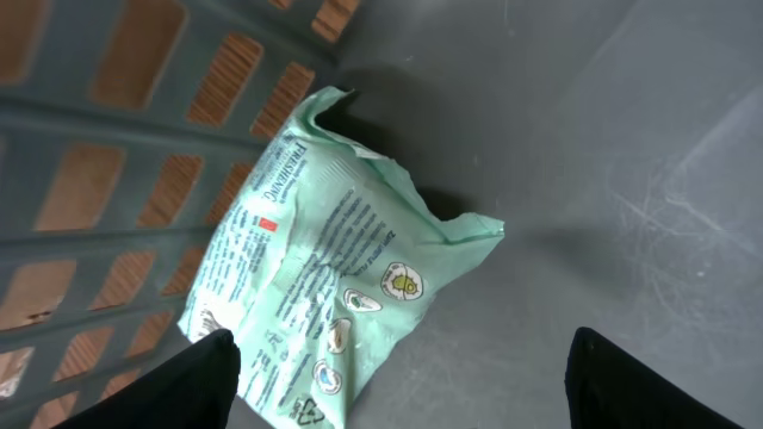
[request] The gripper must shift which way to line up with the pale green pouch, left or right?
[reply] It's left for the pale green pouch.
